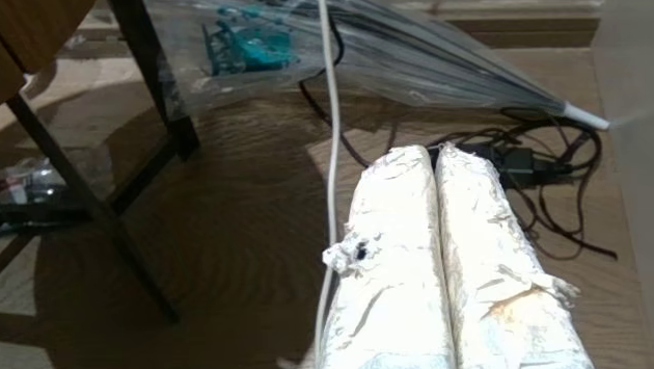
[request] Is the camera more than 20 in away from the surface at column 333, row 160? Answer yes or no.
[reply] yes
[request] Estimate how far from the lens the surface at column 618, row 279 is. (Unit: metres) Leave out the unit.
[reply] 0.747
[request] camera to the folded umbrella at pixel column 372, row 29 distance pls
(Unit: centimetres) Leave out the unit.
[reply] 81.8
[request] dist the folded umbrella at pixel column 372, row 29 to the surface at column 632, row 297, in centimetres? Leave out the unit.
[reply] 44.1
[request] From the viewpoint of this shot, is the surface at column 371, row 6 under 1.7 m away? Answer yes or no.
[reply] yes
